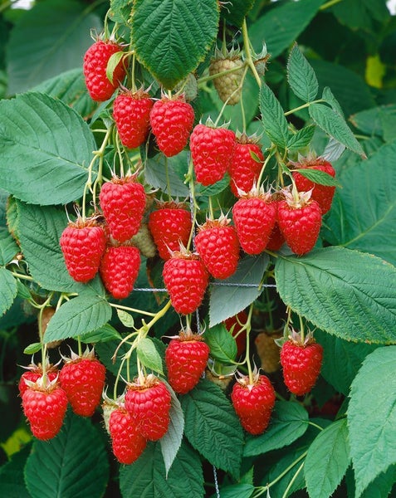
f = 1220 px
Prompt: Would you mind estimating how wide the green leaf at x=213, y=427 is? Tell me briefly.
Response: Width-wise, the green leaf at x=213, y=427 comes in at 24 mm.

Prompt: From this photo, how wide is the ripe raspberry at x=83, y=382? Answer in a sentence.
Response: The width across the ripe raspberry at x=83, y=382 works out to 19 mm.

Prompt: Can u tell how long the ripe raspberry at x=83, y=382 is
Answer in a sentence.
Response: A ruler laid along the ripe raspberry at x=83, y=382 would read about 29 mm.

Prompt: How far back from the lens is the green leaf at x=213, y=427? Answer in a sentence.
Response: The green leaf at x=213, y=427 has a depth from the camera of 544 mm.

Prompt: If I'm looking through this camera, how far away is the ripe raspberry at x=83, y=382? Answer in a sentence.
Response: The camera's distance to the ripe raspberry at x=83, y=382 comes out to 524 mm.

